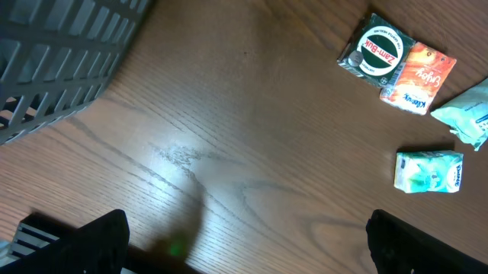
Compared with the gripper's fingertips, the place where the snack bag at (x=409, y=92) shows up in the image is higher.
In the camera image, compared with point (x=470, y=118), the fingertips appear lower.
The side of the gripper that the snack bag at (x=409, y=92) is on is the right.
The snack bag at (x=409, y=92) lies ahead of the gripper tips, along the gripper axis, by 21.8 centimetres.
